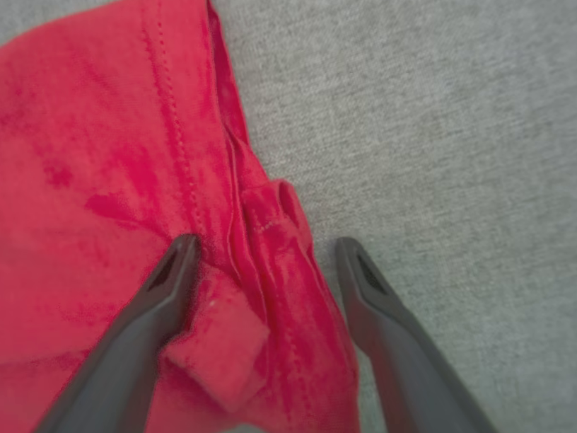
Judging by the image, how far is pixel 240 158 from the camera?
0.10m

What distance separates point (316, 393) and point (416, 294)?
0.04 m

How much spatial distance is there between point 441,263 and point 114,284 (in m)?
0.09

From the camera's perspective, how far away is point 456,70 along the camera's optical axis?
0.09m

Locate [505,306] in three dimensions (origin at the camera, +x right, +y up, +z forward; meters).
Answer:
(0.056, -0.023, 0.095)

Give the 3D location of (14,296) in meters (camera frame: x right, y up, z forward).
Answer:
(-0.091, -0.027, 0.105)

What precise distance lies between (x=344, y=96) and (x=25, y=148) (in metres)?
0.10

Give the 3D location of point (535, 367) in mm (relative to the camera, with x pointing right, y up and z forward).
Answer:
(64, -39, 95)

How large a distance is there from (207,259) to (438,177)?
67 millimetres

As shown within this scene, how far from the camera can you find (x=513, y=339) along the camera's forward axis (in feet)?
0.31

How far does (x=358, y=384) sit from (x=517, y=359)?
42 millimetres

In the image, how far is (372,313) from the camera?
0.08 meters

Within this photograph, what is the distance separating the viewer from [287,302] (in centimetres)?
9.6

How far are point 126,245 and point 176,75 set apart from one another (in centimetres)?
5.3

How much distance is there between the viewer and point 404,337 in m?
0.07

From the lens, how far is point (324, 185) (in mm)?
98

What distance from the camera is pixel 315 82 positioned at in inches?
3.85

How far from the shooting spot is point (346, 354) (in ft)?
0.32
